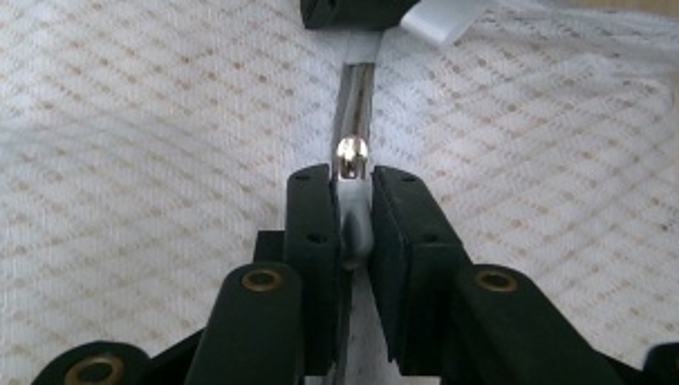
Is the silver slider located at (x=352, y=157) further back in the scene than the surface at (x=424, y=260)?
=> Yes
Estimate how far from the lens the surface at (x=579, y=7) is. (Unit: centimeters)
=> Roughly 12.0 cm from the viewpoint.
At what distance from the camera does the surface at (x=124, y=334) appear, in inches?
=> Its depth is about 3.9 in.
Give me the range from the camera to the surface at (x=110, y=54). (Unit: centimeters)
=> Around 11.6 cm.
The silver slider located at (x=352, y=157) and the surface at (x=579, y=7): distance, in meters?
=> approx 0.070 m
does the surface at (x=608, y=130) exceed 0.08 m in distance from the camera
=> Yes
